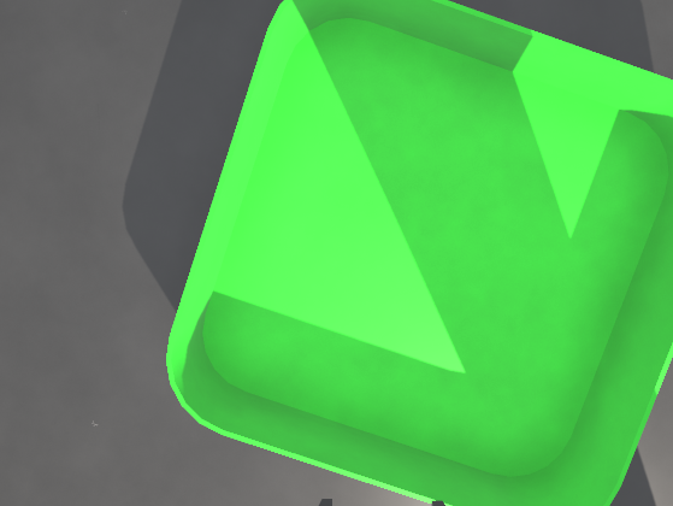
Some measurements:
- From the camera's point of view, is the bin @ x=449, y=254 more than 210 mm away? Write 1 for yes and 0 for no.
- 1
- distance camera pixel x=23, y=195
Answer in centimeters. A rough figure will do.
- Around 36 cm.
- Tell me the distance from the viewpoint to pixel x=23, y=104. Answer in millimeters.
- 359 mm, roughly.
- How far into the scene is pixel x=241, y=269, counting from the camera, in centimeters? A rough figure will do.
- I'd say 36 cm.
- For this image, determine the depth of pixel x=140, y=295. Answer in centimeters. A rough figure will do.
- Pixel x=140, y=295 sits about 37 cm away.
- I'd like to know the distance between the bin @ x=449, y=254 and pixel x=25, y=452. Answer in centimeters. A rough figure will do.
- Just about 34 cm.
